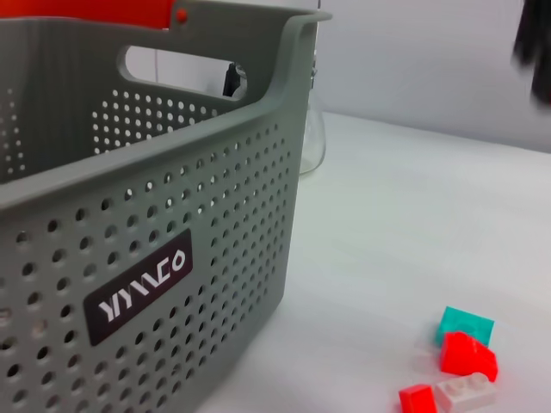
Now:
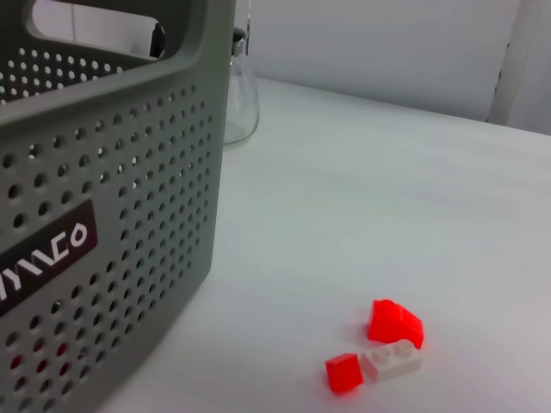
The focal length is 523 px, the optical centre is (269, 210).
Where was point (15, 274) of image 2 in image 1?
[128, 294]
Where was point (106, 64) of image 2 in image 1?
[191, 105]
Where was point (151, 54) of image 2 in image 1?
[225, 93]
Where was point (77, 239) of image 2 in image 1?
[177, 264]
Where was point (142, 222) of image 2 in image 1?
[228, 249]
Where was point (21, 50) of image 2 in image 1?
[115, 91]
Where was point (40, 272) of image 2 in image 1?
[147, 292]
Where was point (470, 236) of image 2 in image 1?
[545, 269]
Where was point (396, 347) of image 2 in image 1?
[470, 379]
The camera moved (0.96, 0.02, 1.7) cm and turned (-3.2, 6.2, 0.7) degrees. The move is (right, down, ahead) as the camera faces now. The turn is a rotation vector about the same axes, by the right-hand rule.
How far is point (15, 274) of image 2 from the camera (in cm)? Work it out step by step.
Match in image 1: (128, 294)
Lens distortion: small
Corrected for the turn = (128, 294) rotated by (3.2, -6.2, -0.7) degrees = (67, 269)
Shift in x = 67 − 15 = 52 px
Pixels from centre = 67 − 269 = -202 px
Depth = (focal length × move right − pixels from centre × move ahead) ÷ shift = (523 × 0.96 − (-202) × 1.7) ÷ 52 = (502.08 − (-343.4)) ÷ 52 = 845.48 ÷ 52 = 16.3 cm
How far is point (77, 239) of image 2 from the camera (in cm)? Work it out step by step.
Match in image 1: (177, 264)
Lens distortion: small
Corrected for the turn = (177, 264) rotated by (3.2, -6.2, -0.7) degrees = (118, 237)
Shift in x = 118 − 77 = 41 px
Pixels from centre = 118 − 269 = -151 px
Depth = (focal length × move right − pixels from centre × move ahead) ÷ shift = (523 × 0.96 − (-151) × 1.7) ÷ 41 = (502.08 − (-256.7)) ÷ 41 = 758.78 ÷ 41 = 18.5 cm
